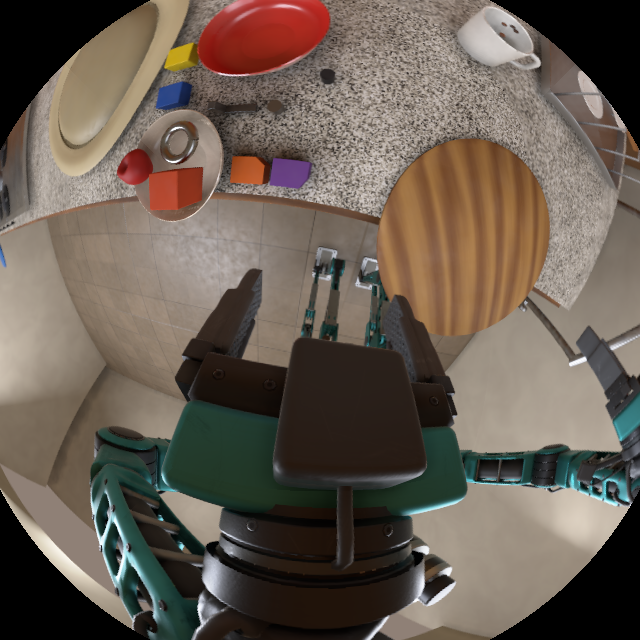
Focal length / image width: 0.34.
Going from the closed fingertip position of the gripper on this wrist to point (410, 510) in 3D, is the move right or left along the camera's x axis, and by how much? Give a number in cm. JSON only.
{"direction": "right", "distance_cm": 2.0}

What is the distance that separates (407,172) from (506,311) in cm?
36.9

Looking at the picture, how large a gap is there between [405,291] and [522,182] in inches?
12.12

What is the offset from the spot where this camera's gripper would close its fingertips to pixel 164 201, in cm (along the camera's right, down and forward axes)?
(-19.4, -12.7, 3.3)

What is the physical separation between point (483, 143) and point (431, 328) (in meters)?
0.361

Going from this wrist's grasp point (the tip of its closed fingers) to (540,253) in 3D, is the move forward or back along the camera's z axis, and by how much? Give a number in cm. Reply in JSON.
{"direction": "forward", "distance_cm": 10.8}

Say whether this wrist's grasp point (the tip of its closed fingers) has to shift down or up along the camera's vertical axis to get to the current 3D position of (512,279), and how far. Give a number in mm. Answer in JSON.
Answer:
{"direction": "up", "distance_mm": 64}

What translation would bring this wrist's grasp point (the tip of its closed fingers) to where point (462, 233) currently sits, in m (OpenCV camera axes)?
(0.222, -0.121, 0.120)

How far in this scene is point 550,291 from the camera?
0.326 m

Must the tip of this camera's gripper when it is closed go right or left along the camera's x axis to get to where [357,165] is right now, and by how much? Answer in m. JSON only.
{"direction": "right", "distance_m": 0.048}

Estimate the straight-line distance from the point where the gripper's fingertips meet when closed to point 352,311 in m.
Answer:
1.386

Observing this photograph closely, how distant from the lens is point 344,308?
1513 mm

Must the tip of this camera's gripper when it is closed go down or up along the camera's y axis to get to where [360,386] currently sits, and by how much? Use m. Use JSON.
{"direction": "down", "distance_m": 0.032}

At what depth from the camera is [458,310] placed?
0.372 meters

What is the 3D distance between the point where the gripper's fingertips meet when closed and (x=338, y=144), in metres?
0.241

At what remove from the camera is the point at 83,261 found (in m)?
1.297

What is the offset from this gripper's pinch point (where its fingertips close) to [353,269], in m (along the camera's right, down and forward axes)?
(0.203, -0.297, 1.164)

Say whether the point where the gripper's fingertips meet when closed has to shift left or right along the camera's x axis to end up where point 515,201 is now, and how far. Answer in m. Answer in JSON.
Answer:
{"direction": "right", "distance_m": 0.324}

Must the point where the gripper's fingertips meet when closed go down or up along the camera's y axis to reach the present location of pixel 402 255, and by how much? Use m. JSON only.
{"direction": "up", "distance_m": 0.086}

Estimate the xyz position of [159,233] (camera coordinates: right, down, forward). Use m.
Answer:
(-1.156, -0.623, 1.188)
